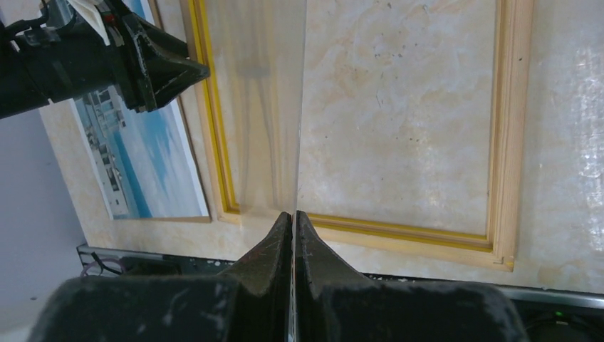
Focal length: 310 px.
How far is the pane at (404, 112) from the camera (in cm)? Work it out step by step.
Actual span ≈ 17.3 cm
Endpoints: (303, 108), (489, 117)
Span in pixels = √((489 − 303)² + (117 − 108)²) = 186 px
Depth = focal length × actual span / span in pixels = 310 × 17.3 / 186 = 28.8 cm
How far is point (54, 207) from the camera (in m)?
0.717
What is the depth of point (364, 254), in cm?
33.9
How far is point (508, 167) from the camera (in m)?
0.248
